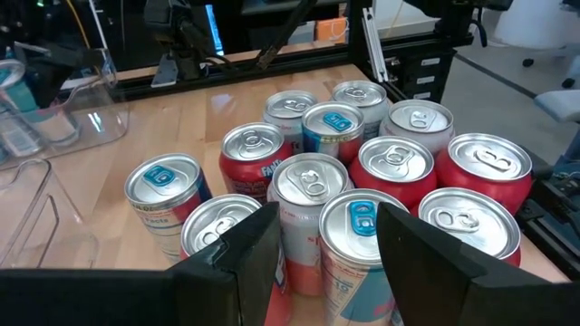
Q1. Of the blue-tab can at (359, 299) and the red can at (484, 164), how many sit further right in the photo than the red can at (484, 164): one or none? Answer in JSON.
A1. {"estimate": "none"}

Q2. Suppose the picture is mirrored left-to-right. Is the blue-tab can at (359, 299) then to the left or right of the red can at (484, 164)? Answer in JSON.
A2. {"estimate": "right"}

